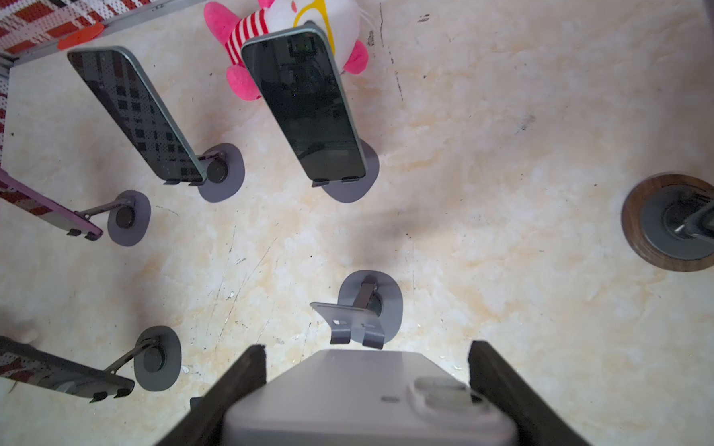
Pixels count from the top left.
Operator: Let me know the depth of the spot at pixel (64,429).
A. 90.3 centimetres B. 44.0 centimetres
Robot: B.
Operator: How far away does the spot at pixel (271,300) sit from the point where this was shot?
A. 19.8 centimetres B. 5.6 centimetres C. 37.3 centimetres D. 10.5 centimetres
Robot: C.
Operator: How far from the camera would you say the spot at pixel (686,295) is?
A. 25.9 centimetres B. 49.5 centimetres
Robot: A.
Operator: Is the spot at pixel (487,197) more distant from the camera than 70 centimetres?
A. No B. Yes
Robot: A.
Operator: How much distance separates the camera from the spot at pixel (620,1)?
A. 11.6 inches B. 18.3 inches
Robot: A.
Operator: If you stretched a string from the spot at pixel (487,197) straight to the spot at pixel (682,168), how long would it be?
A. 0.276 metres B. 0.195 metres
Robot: B.
